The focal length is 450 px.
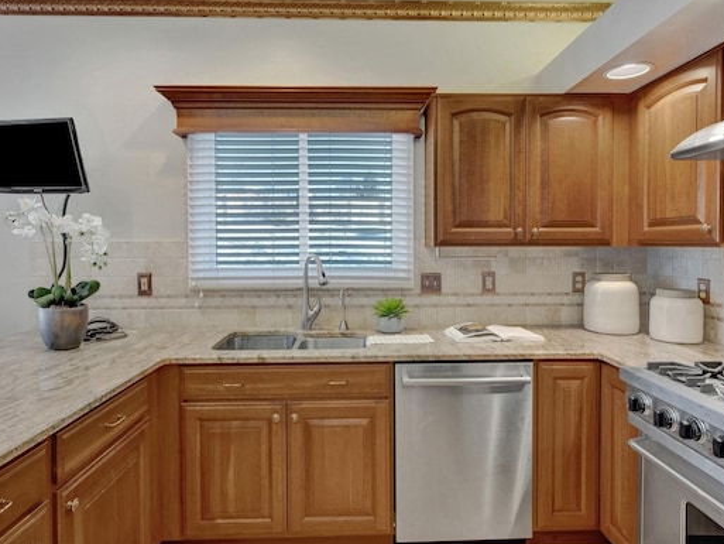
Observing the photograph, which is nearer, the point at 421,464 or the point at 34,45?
the point at 421,464

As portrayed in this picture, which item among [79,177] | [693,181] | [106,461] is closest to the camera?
[106,461]

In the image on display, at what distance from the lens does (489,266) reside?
2.66m

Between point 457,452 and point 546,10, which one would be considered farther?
point 546,10

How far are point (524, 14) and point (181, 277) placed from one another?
2503 millimetres

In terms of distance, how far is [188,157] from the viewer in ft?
8.30

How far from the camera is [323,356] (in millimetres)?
1986

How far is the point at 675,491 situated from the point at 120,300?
267 centimetres

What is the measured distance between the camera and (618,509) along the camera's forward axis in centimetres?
193

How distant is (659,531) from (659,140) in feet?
5.24

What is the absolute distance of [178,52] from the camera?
2518 millimetres

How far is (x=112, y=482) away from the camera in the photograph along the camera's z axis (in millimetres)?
1592

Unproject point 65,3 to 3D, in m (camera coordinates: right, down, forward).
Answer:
(-1.67, -1.51, 2.46)

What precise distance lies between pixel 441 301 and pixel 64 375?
1857mm

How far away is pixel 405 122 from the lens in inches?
90.3

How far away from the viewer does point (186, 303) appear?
8.53ft

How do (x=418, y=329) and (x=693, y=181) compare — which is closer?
(x=693, y=181)

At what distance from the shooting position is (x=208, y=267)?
2591mm

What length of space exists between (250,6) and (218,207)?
3.78 feet

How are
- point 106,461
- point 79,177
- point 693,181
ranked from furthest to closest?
1. point 79,177
2. point 693,181
3. point 106,461

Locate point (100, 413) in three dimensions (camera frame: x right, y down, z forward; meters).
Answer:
(-0.86, 0.46, 1.49)

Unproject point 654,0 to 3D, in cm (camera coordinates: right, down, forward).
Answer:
(104, -97, 156)

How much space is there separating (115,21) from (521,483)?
320cm
